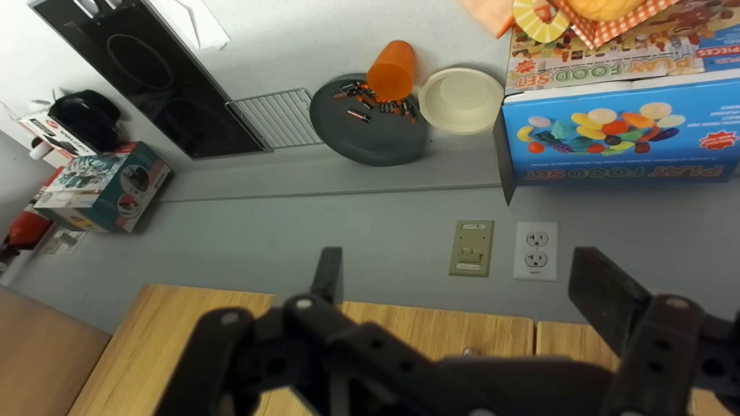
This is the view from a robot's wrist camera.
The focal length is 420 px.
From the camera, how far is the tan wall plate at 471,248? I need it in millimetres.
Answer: 773 millimetres
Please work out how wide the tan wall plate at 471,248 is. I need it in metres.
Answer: 0.070 metres
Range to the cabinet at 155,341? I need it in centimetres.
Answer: 46.8 centimetres
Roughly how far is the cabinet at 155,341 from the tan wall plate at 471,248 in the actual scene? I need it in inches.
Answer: 20.7 inches
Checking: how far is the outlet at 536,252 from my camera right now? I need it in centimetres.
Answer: 71.9 centimetres
